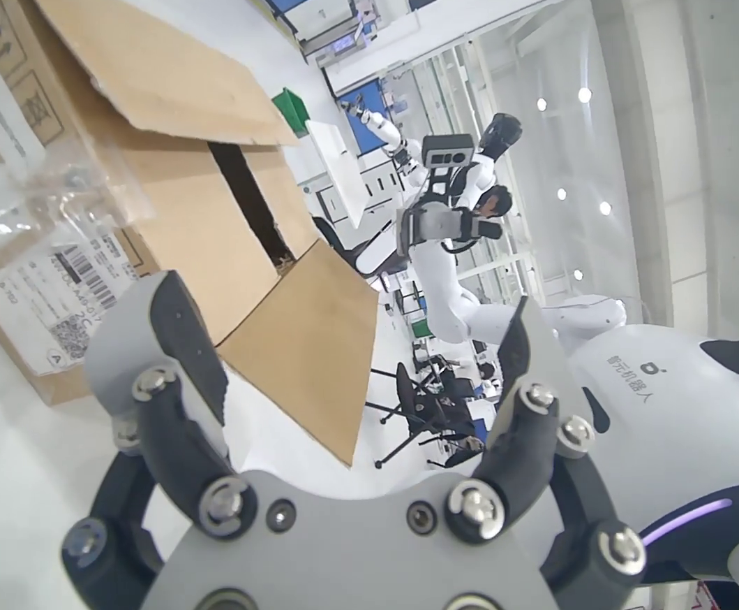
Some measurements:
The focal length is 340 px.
**Which is farther from the spot the photo was taken from, point (499, 444) or point (102, 20)?**
Depth comparison of point (499, 444) and point (102, 20): the farther is point (102, 20).

**Guess how far point (638, 400) is from the lens. Measure in centimetres. Round it.**
Seen from the camera, point (638, 400) lies at a depth of 37 cm.

**Camera-to-point (176, 316) range in centimetres? Round it.**
Point (176, 316) lies at roughly 10 cm from the camera.

**Is it the case that point (541, 143) is closer to the camera than point (272, 298)? Reply YES or NO.**
NO

**What's the z-distance of point (316, 45) from the camera in centimetres? Round it.**
Relative to the camera, point (316, 45) sits at a depth of 473 cm.

